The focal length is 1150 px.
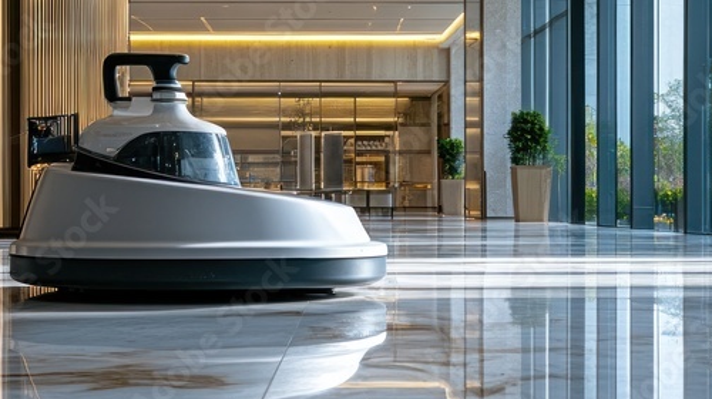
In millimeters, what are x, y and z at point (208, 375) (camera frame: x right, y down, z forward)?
(-288, 344, 2223)

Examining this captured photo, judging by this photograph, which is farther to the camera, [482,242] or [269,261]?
[482,242]

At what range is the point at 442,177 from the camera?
28634mm

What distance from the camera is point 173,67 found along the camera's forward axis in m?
4.19

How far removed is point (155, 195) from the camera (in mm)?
3697

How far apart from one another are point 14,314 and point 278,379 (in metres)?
1.62

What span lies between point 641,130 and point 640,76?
0.71 metres

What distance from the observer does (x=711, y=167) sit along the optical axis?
41.9 feet

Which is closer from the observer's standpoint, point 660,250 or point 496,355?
point 496,355

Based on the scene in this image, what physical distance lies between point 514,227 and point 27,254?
12.8m

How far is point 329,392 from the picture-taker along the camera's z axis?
2.01 m

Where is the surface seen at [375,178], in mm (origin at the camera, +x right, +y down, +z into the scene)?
(519, -550, 31093)

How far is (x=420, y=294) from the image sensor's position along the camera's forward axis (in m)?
4.47

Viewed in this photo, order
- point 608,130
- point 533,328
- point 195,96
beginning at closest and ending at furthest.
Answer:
point 533,328 < point 608,130 < point 195,96

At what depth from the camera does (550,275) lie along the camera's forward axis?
576 cm

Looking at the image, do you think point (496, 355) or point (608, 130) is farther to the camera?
point (608, 130)

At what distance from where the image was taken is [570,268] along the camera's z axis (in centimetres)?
641

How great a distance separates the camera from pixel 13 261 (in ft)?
13.1

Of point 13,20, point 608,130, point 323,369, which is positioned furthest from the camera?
point 608,130

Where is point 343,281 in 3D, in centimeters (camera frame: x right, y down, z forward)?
(-4, 29, 400)

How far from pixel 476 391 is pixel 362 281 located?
2059 mm

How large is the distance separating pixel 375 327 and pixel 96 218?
1102mm

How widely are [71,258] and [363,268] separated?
40.1 inches
